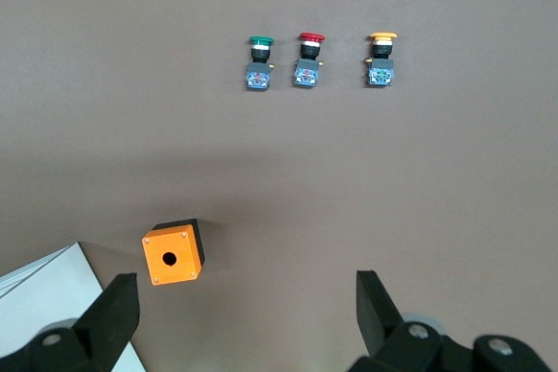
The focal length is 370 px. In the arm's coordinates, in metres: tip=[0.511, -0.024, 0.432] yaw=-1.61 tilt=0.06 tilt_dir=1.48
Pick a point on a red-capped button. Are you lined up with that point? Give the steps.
Red-capped button: at (309, 36)
Going straight down, the gripper lands at: (279, 149)
Offset right in the image ≈ 0.046 m
Offset up in the image ≈ 0.172 m
Image right, in the arm's axes = (cos(yaw), sin(yaw)) = (cos(-1.61), sin(-1.61)) = (-0.039, -0.999)
Image up, in the arm's axes = (-sin(yaw), cos(yaw)) = (0.999, -0.039)
Move = offset right * image right + offset up * image up = 0.046 * (-0.039, -0.999) + 0.172 * (0.999, -0.039) = (0.170, -0.053) m
Target = tip + move = (0.511, -0.024) + (0.170, -0.053) = (0.681, -0.077) m
Distance to move = sqrt(0.170^2 + (-0.053)^2) = 0.178 m
Lined up (within 0.02 m)? 0.178 >= 0.02, so no
